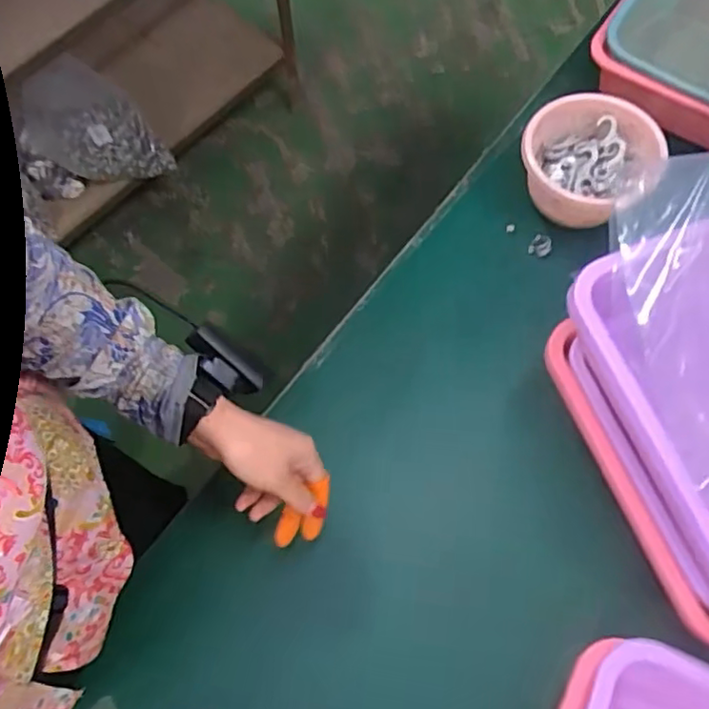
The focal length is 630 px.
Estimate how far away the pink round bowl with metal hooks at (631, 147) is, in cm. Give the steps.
Edges: (520, 154), (668, 154)
True span ≈ 17.0 cm
Span in the image = 668 - 520 = 148 px
Distance from the camera = focal length · true span / span in the image = 630 · 17.0 / 148 = 72.4 cm
